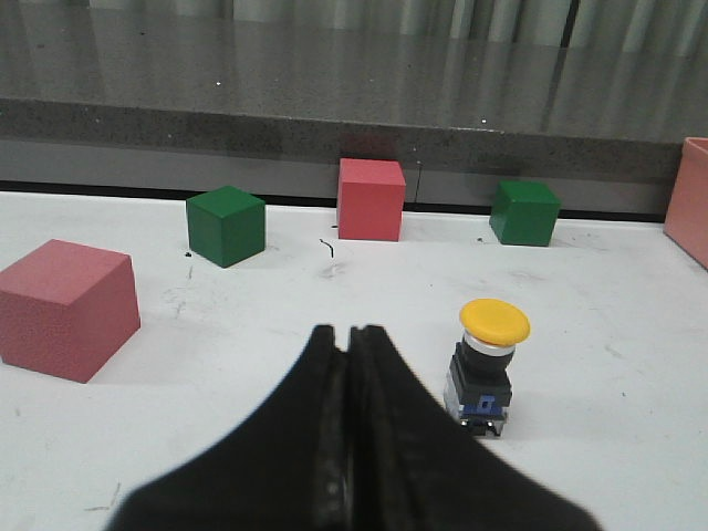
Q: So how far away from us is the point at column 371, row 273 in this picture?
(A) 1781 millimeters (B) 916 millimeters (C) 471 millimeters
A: C
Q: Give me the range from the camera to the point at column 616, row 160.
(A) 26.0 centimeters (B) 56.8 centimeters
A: B
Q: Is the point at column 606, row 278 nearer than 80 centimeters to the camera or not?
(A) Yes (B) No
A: A
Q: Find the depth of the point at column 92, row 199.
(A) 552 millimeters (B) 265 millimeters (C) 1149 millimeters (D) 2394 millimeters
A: A
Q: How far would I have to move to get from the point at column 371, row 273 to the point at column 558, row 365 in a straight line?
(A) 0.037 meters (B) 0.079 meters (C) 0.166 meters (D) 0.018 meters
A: C
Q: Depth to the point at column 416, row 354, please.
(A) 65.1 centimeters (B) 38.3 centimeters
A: B
